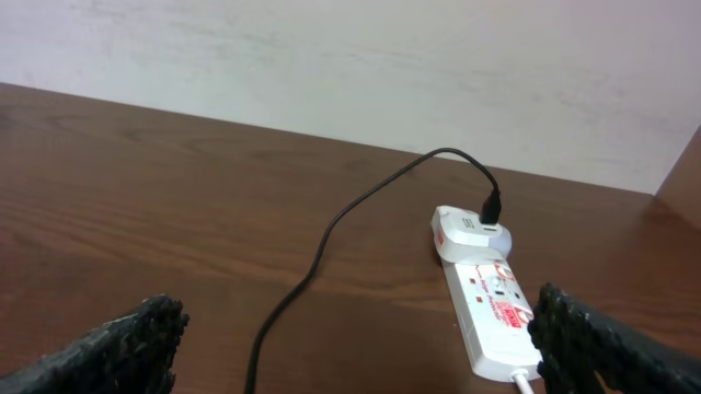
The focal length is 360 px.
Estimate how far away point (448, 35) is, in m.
0.528
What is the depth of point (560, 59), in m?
0.537
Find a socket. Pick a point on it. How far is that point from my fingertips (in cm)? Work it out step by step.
Where the fingertips would meet: pixel (346, 325), depth: about 9.5 cm
Socket: pixel (493, 306), depth: about 30.1 cm
Forward = object depth - fingertip depth = 30.1 - 9.5 = 20.6 cm
Right of the fingertips: about 12.5 cm
Down from the fingertips: about 6.0 cm
Straight-line distance = sqrt(forward^2 + right^2 + down^2) = sqrt(20.6^2 + 12.5^2 + 6.0^2) = 24.8 cm
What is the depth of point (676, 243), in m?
0.490
